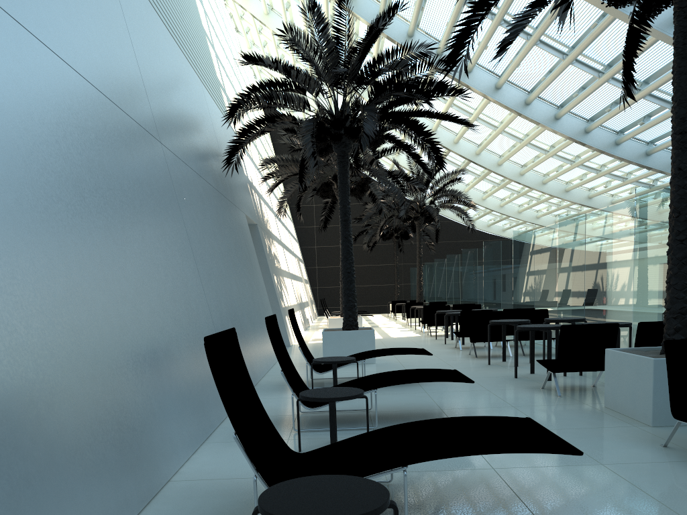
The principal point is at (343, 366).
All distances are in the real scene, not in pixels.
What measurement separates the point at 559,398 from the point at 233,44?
22534 mm

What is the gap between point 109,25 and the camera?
6052 millimetres

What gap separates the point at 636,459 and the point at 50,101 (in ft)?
16.4

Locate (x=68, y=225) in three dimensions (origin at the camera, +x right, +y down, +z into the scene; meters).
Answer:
(-1.79, -0.92, 3.81)

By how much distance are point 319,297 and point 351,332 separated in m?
25.3

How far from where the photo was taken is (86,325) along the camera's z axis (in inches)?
146

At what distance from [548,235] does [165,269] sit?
31.3 feet

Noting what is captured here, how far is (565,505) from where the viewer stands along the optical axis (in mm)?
3613

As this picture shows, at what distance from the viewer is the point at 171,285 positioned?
581 centimetres

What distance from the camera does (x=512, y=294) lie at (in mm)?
15566

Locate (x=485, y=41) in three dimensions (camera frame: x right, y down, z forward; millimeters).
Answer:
(3544, -8105, 14608)

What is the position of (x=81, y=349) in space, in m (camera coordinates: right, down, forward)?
(-1.59, -0.10, 3.54)

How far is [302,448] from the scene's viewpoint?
5178 millimetres

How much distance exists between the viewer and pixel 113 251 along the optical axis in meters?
4.48

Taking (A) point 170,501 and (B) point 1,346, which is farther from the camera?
(A) point 170,501

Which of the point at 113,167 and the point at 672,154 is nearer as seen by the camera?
the point at 113,167

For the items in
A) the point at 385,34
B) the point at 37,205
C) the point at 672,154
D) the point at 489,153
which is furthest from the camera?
the point at 489,153

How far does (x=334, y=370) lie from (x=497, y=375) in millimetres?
3021

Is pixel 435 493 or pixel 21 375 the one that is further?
pixel 435 493

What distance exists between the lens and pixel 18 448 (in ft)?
8.76

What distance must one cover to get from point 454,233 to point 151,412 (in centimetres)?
3334

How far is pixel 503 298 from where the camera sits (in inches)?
646

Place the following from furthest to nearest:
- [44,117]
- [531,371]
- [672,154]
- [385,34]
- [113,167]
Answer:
[385,34]
[531,371]
[672,154]
[113,167]
[44,117]
